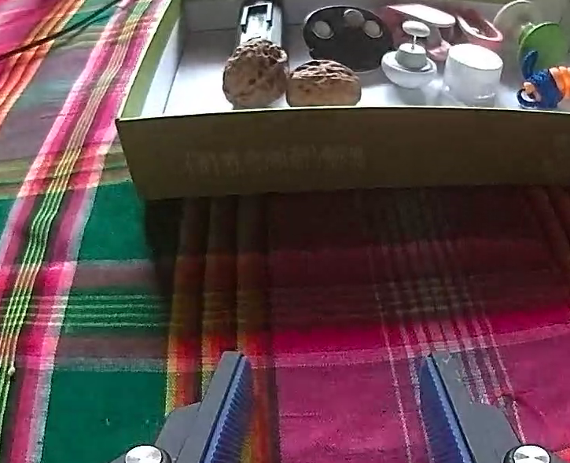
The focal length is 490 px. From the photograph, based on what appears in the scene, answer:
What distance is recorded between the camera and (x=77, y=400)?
0.124 metres

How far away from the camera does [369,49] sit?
223 millimetres

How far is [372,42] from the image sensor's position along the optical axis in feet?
0.734

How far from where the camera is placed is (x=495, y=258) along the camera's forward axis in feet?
0.497

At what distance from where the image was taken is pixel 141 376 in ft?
0.423

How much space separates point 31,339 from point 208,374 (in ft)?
0.200

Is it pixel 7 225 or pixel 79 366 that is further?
pixel 7 225

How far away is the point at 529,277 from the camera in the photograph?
0.145 meters

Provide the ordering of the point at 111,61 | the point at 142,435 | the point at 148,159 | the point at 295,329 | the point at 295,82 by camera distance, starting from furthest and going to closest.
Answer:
the point at 111,61 > the point at 295,82 > the point at 148,159 > the point at 295,329 > the point at 142,435

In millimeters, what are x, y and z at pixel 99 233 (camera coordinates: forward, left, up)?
(166, 67, 0)

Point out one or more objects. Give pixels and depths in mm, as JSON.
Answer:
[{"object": "white pot", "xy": [474, 71], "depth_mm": 200}, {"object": "white knob", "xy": [409, 62], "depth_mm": 206}, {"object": "shallow green-and-white box", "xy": [399, 160], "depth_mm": 162}, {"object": "blue-orange toy", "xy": [549, 87], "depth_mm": 198}, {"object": "black torch", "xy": [262, 19], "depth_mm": 229}, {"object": "black disc", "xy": [344, 27], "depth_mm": 222}]

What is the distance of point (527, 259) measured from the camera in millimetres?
150

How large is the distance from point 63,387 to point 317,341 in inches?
3.01

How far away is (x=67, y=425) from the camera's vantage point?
0.389 feet

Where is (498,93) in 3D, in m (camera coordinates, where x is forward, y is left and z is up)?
(0.218, -0.105, 0.070)

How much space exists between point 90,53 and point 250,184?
0.548 ft

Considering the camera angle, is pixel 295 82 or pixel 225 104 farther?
pixel 225 104

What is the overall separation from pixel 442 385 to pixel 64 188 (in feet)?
0.520
